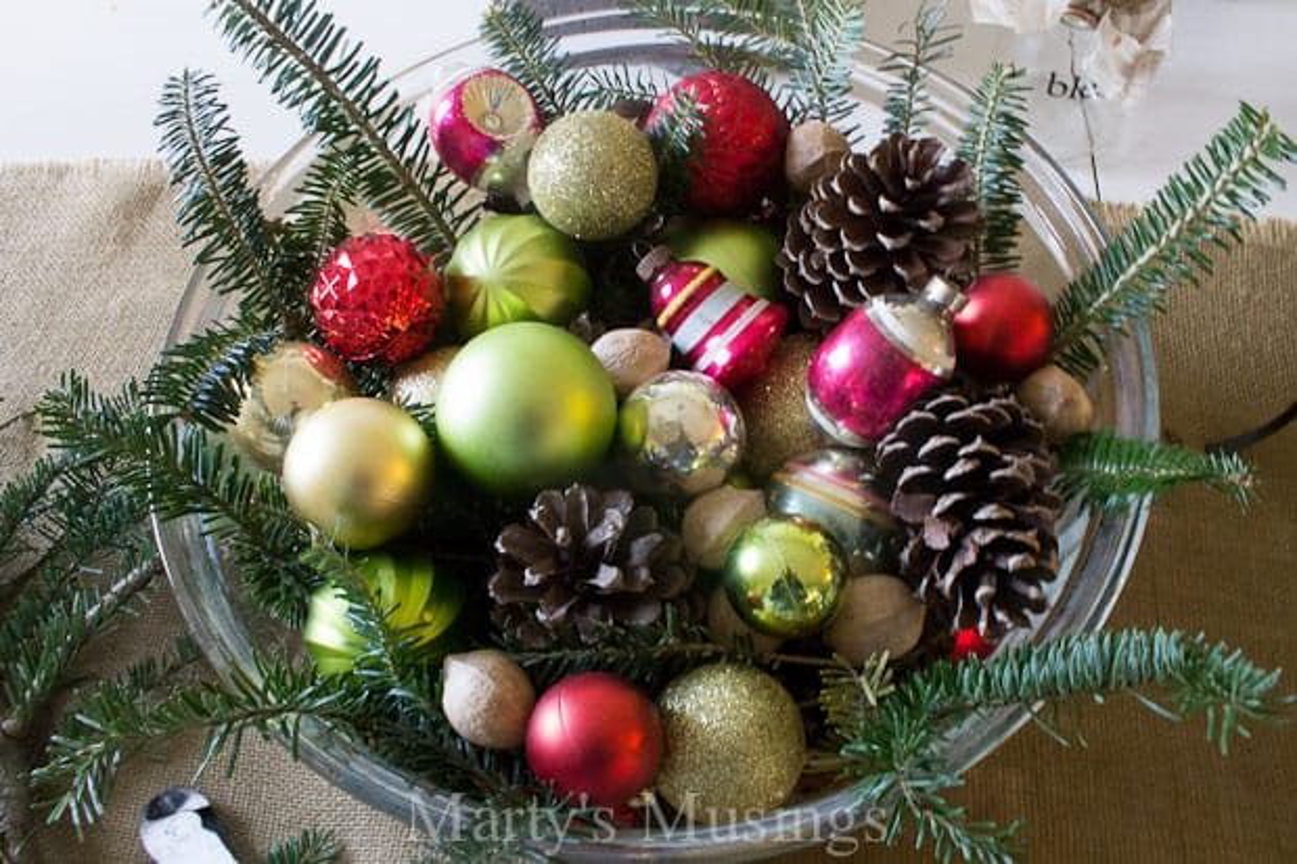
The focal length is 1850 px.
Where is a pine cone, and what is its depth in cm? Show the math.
Position in the image: (973, 507)
Endpoints: (944, 392), (1003, 632)
Size in the image = √((1003 − 944)² + (632 − 392)²) = 247 px
True size ≈ 8.7 cm
Distance = focal length × true size ÷ size in the image = 1850 × 8.7 ÷ 247 = 65.2 cm
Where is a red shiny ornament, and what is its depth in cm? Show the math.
Position in the image: (729, 141)
Endpoints: (712, 72), (747, 210)
Size in the image = √((747 − 712)² + (210 − 72)²) = 142 px
True size ≈ 5.7 cm
Distance = focal length × true size ÷ size in the image = 1850 × 5.7 ÷ 142 = 74.3 cm
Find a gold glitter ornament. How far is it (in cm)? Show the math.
Position in the image: (729, 743)
Endpoints: (722, 823), (733, 664)
Size in the image = √((733 − 722)² + (823 − 664)²) = 159 px
True size ≈ 5.5 cm
Distance = focal length × true size ÷ size in the image = 1850 × 5.5 ÷ 159 = 64.0 cm
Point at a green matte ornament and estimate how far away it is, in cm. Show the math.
Position in the image: (526, 408)
Endpoints: (438, 429), (611, 390)
Size in the image = √((611 − 438)² + (429 − 390)²) = 177 px
True size ≈ 6.4 cm
Distance = focal length × true size ÷ size in the image = 1850 × 6.4 ÷ 177 = 66.9 cm
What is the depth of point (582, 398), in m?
0.67
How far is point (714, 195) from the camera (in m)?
0.75
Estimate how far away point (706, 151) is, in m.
0.73
